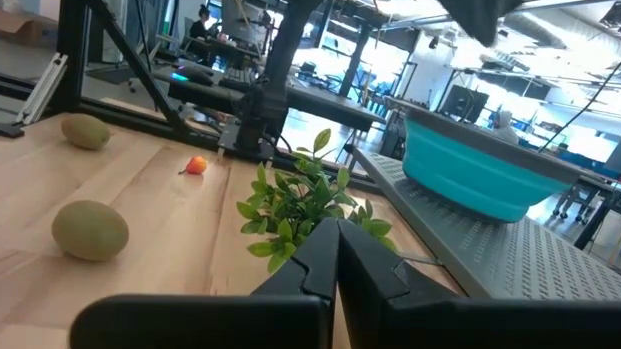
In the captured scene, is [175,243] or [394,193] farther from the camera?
[175,243]

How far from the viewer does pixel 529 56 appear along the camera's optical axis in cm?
431.8

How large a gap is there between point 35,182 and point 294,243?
348mm

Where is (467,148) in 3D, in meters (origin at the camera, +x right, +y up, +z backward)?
(0.155, 0.026, -0.319)

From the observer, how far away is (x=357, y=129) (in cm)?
116.6

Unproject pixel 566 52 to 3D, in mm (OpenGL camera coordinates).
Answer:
(3362, 1600, -4204)

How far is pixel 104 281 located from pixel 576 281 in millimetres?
408

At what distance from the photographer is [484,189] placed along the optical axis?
327mm

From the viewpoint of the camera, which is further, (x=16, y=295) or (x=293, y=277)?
(x=16, y=295)

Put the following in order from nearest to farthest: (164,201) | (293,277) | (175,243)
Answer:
(293,277) < (175,243) < (164,201)

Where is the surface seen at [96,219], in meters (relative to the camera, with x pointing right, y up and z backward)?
(-0.206, -0.043, -0.310)

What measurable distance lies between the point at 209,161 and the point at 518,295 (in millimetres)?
559

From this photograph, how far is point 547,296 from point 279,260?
0.637ft

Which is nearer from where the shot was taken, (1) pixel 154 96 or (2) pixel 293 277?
(2) pixel 293 277

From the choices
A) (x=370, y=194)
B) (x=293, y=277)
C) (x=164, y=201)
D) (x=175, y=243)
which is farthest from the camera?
(x=370, y=194)

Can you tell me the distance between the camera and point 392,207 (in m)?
0.748

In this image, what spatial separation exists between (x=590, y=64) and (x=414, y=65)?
89.60 inches

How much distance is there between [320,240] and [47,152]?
54.6 centimetres

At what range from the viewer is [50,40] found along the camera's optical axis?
143.53 inches

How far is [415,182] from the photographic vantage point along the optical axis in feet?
1.223

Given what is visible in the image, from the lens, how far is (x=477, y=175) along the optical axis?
32.4 cm

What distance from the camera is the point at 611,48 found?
4.103 m

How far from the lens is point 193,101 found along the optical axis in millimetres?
1011
